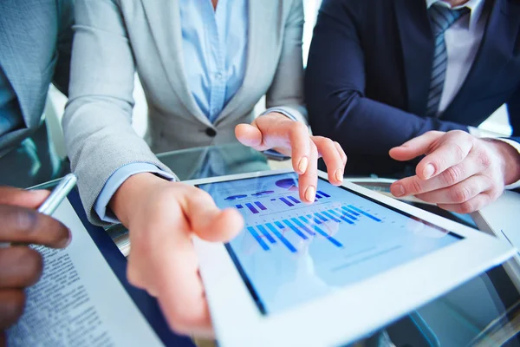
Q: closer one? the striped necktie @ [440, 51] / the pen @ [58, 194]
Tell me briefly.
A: The pen is closest.
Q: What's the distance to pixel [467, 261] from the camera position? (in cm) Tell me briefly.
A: It's 21.3 cm away.
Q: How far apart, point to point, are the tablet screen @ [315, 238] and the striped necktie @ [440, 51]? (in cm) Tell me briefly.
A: Just about 41.9 cm.
